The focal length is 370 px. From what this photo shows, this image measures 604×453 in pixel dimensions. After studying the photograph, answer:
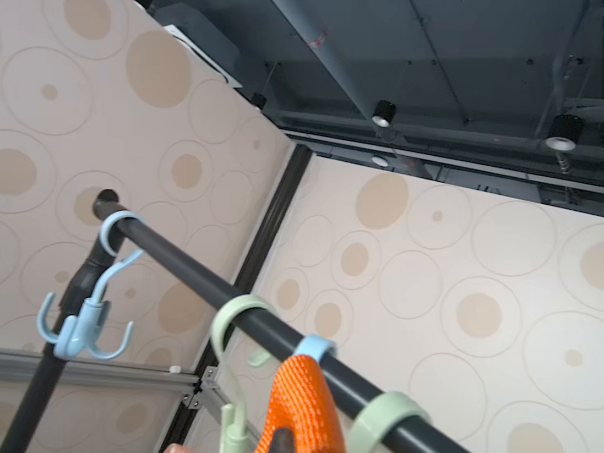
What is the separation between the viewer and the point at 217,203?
0.719 metres

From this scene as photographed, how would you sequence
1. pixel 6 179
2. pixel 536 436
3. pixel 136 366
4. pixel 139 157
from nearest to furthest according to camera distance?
pixel 536 436, pixel 6 179, pixel 139 157, pixel 136 366

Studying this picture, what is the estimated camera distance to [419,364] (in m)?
0.538

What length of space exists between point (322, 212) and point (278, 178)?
0.442 ft

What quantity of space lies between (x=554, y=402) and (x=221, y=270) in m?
0.583

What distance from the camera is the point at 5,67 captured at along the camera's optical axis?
0.455m

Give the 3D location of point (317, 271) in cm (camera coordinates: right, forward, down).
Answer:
(3.0, 70.5, 8.0)

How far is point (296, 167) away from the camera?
0.804 m

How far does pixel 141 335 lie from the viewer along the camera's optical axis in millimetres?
676

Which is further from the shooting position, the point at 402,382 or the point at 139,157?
the point at 139,157

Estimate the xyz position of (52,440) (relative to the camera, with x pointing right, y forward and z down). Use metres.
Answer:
(-0.422, 0.610, 0.337)

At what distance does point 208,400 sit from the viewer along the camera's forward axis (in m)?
0.741

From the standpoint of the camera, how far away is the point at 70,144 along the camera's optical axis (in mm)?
523

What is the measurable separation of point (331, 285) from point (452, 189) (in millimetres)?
257

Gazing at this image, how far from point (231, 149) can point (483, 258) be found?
1.542ft

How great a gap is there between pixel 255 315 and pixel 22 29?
0.483 metres

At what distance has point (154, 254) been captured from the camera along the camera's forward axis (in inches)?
11.85

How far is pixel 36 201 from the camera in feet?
1.679

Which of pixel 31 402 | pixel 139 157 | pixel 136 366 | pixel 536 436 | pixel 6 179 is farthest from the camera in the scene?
pixel 136 366

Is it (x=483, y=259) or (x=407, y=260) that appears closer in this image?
(x=483, y=259)

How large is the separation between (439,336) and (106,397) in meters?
0.584

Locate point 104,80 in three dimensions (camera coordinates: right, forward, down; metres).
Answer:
(-0.284, 0.531, -0.196)
